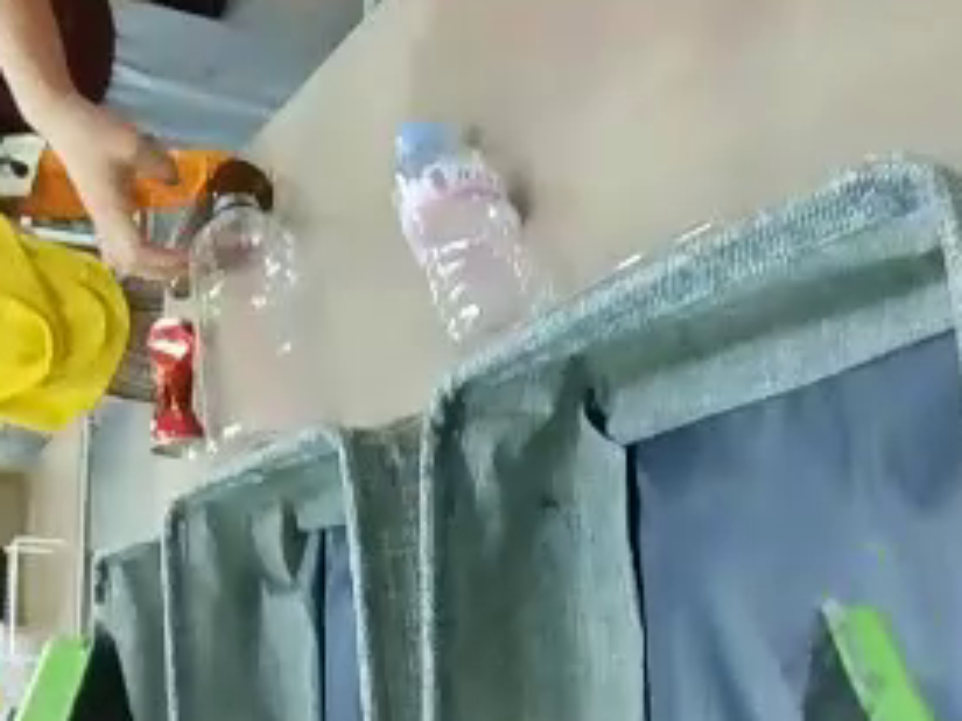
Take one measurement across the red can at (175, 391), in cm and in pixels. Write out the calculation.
True size: about 12.3 cm
Endpoints: (173, 316), (178, 449)
Apparent size = sqrt((178 - 173)^2 + (449 - 316)^2) = 133 px
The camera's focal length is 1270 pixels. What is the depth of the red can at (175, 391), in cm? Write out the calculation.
Depth = focal length * true size / apparent size = 1270 * 12.3 / 133 = 117.5 cm
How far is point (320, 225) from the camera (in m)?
0.913
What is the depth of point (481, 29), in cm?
71.0
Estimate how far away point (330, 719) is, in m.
0.775
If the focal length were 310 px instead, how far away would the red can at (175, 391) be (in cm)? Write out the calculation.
Depth = focal length * true size / apparent size = 310 * 12.3 / 133 = 28.7 cm
